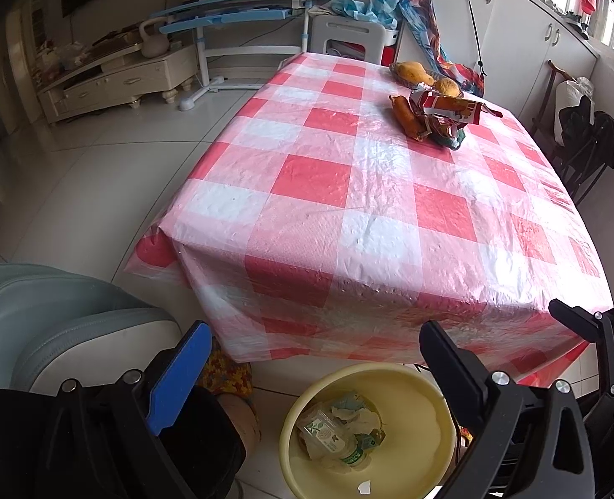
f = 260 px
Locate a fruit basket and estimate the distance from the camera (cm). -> This photo doesn't show any fruit basket.
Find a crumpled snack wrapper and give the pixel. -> (446, 113)
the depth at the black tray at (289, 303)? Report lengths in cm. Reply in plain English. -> No black tray in view, so I can't say.
